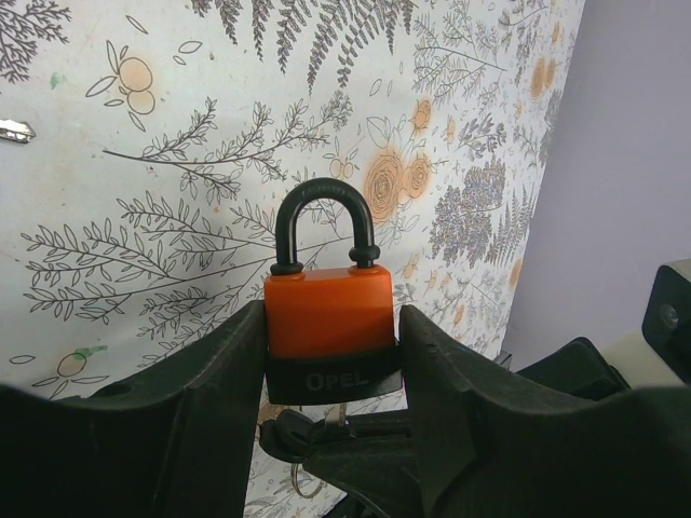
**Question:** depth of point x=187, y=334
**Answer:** Roughly 0.168 meters.

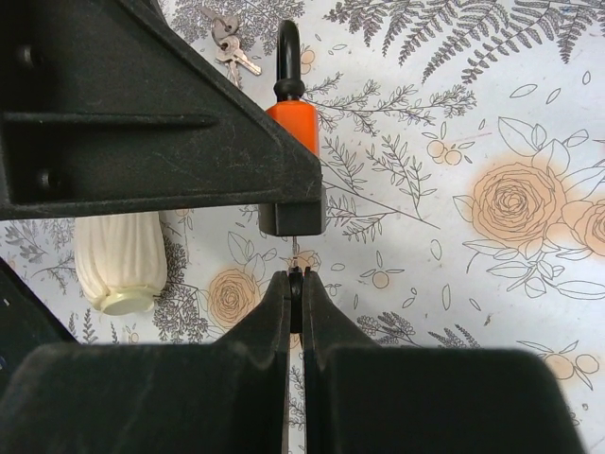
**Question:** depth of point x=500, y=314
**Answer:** Roughly 0.178 meters.

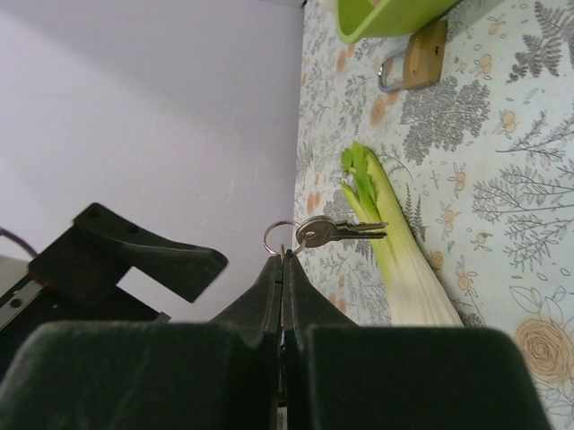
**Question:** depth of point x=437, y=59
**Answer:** Roughly 0.335 meters.

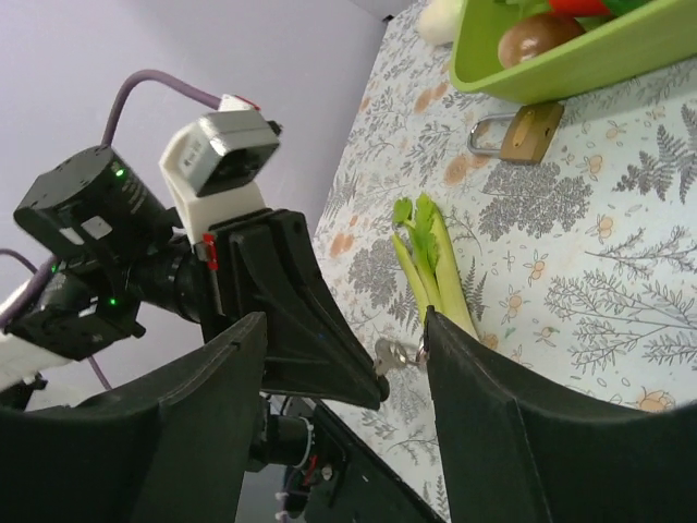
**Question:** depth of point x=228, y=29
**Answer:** Roughly 0.782 meters.

